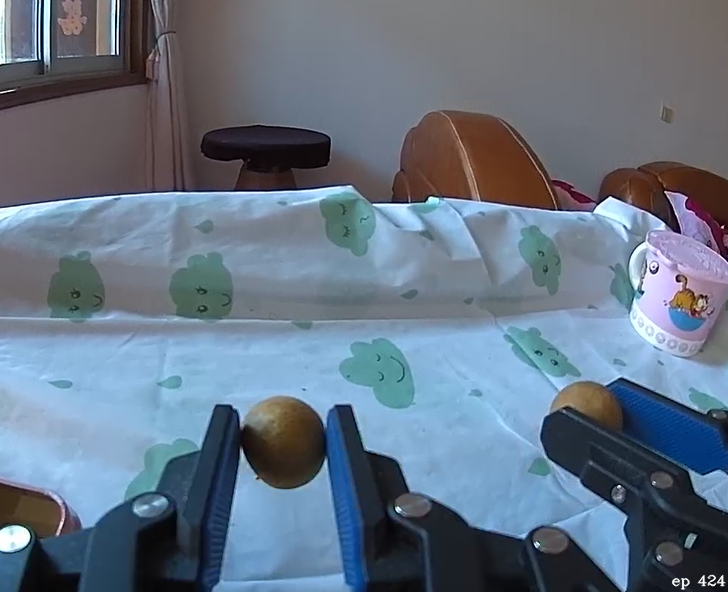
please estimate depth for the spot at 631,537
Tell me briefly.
Somewhere near 0.3 ft.
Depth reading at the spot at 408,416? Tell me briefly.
Somewhere near 0.8 ft.
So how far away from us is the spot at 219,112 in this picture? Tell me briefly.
It's roughly 7.3 ft from the lens.
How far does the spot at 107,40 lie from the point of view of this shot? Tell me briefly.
Estimated at 5.4 ft.
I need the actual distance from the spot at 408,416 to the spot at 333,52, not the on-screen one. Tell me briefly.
I'd say 7.5 ft.
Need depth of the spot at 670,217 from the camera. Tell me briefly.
That's 6.5 ft.
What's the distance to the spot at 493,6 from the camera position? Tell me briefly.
It's 6.5 ft away.
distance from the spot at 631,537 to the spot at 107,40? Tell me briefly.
It comes to 7.7 ft.
